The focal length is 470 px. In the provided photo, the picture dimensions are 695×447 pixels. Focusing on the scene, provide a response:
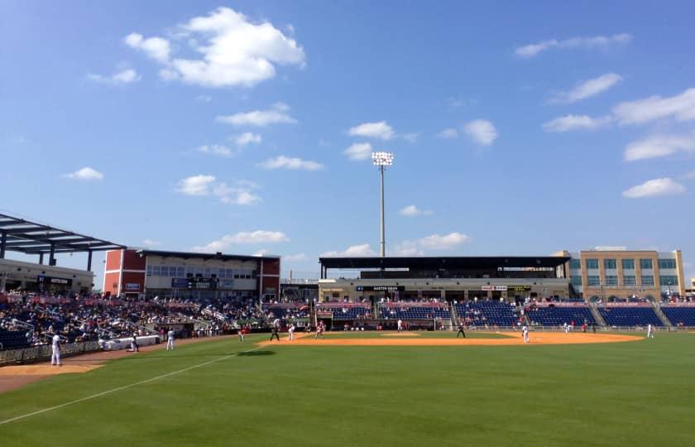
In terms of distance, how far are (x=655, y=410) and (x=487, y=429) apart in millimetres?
6396

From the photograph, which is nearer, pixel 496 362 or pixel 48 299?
pixel 496 362

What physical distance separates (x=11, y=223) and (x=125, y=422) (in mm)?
59551

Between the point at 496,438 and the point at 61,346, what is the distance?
38.1m

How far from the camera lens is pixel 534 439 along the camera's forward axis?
38.0ft

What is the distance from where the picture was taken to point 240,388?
19.5m

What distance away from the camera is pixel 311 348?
3922 centimetres

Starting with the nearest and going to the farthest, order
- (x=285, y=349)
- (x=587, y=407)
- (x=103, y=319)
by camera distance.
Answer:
(x=587, y=407), (x=285, y=349), (x=103, y=319)

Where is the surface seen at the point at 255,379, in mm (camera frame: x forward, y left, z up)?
(22047, 4303, -7274)

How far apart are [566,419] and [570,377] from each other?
363 inches

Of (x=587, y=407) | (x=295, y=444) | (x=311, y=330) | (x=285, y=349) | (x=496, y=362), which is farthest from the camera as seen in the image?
(x=311, y=330)

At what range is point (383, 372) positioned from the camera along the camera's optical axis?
938 inches

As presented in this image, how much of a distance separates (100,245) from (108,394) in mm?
66764

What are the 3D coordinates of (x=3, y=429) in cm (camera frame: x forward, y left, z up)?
(1373, 998, -597)

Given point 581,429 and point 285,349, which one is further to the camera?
point 285,349

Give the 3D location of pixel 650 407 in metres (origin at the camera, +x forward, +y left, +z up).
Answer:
(15.21, -9.76, -5.92)

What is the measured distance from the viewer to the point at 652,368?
24.9 metres

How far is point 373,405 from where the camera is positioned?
1580cm

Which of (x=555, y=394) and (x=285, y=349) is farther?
(x=285, y=349)

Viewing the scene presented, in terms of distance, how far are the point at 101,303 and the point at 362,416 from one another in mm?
62036

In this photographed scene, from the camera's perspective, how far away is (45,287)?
70.1m

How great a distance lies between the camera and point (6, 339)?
117 feet

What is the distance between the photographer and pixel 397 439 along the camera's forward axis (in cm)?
1173
